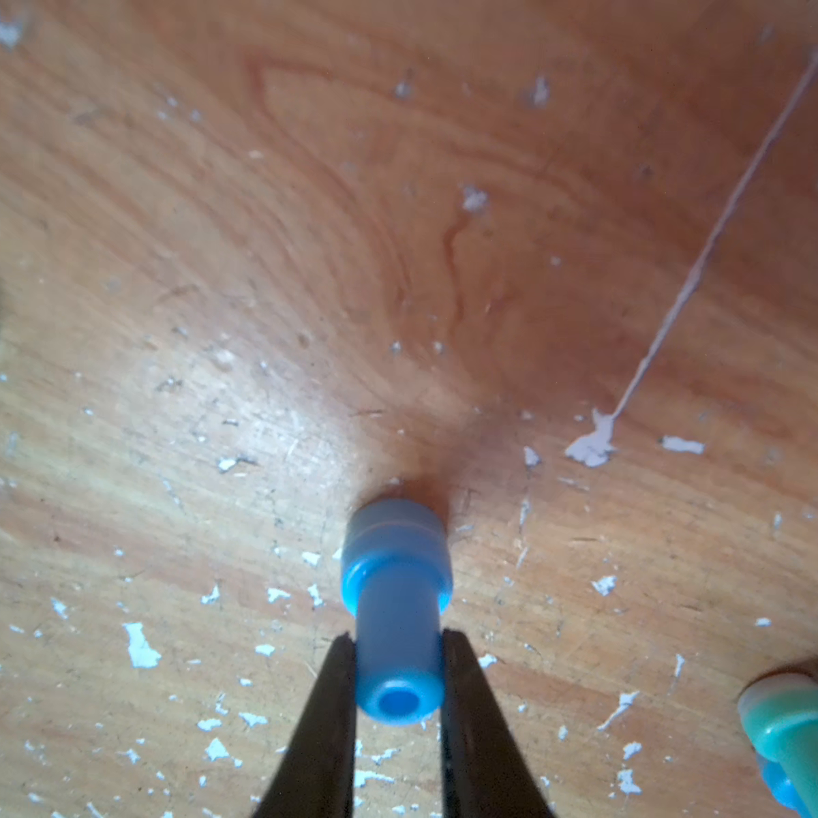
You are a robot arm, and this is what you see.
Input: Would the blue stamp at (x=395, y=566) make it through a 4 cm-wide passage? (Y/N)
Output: Y.
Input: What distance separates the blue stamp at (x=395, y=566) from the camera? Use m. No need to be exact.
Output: 0.10 m or so.
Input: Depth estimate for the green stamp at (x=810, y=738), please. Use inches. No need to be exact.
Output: That's 5 in.
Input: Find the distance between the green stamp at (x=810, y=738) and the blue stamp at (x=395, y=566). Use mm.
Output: Somewhere around 134 mm.
